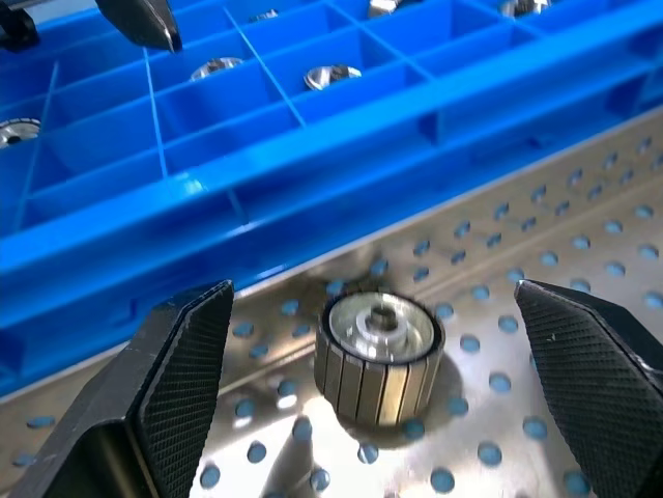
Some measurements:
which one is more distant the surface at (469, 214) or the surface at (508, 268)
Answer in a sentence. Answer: The surface at (508, 268), it's more distant.
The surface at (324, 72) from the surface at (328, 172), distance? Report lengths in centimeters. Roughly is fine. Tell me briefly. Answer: ~9 cm
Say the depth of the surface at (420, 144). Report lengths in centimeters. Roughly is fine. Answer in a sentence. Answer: It's 13 cm away.
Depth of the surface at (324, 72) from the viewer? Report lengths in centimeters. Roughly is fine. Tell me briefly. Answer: Roughly 19 cm.
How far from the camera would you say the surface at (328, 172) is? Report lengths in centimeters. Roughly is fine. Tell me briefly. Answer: Close to 12 cm.
